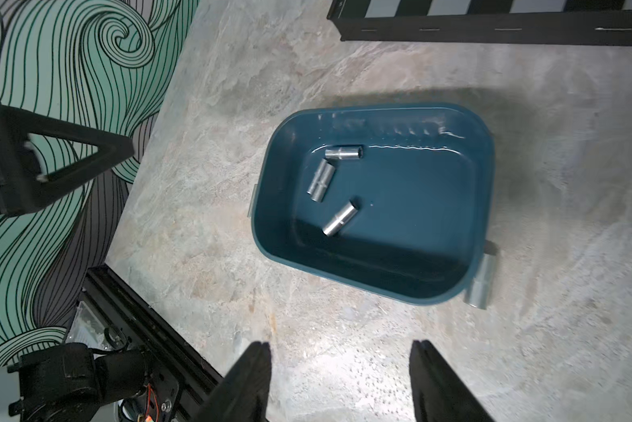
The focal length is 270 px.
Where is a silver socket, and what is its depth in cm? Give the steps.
Location: (343, 216)
Edge pixels: (325, 234), (354, 205)
Size in the image = √((354 − 325)² + (234 − 205)²) = 41 px
Actual size ≈ 4.7 cm
Distance = focal length × actual size ÷ size in the image = 270 × 4.7 ÷ 41 = 31.0 cm
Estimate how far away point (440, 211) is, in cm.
27.5
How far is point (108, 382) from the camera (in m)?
0.38
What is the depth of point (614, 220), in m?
0.21
